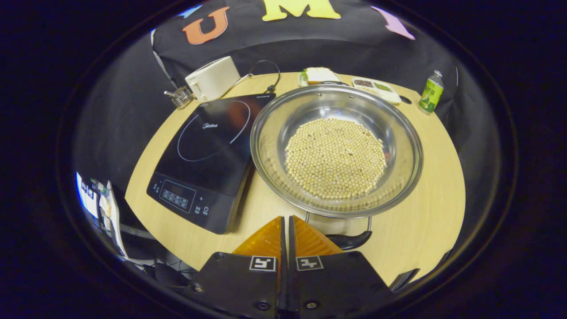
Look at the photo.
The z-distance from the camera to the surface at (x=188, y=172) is 9 inches.
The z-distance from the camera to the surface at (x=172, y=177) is 8 inches.
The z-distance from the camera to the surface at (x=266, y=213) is 9 inches.
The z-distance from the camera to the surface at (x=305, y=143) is 10 inches.
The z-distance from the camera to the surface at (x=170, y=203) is 7 inches.
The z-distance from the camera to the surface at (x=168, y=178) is 8 inches.
